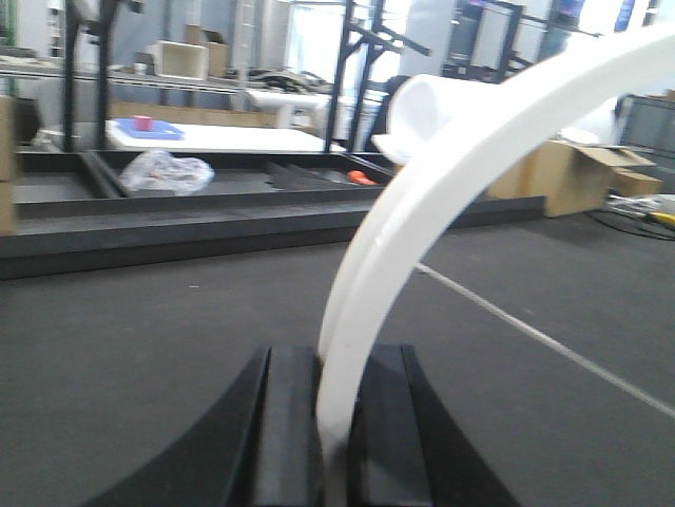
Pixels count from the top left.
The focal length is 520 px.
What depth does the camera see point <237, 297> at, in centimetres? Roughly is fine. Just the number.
89
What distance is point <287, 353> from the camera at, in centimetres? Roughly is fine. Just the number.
11
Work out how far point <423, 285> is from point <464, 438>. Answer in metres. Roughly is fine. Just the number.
1.01
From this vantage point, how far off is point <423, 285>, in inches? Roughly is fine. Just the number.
42
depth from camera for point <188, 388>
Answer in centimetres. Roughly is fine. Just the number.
68
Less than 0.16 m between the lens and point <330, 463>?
Yes.
